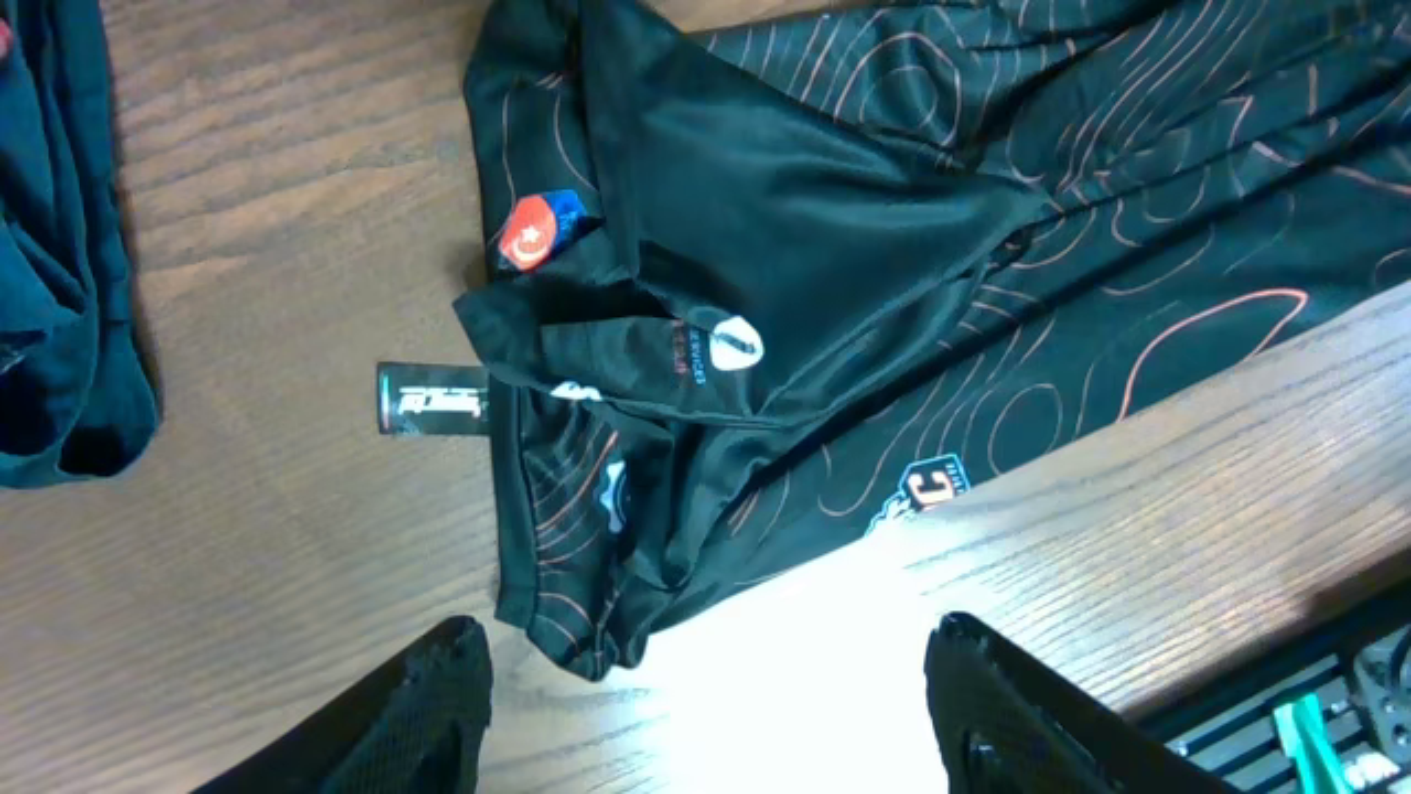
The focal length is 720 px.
Prompt: Looking at this photo, what's the depth of the black fabric located at (1021, 201) in metres?
Response: around 0.297 metres

Prompt: The small dark tag located at (433, 404) length in metres?
Response: around 0.045 metres

Prompt: I'm about to grab the small dark tag located at (433, 404). How wide is it in metres?
Response: around 0.029 metres

